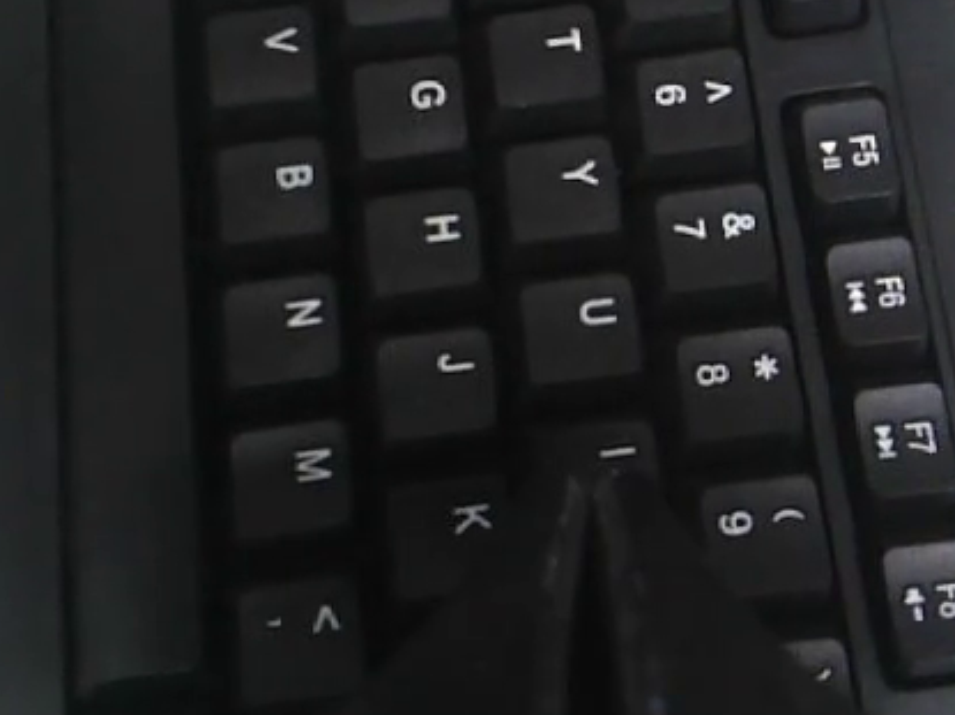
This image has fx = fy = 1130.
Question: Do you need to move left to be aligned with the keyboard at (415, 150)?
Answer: Yes

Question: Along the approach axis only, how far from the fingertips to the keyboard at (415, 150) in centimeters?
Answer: Roughly 4.8 cm ahead of the tips.

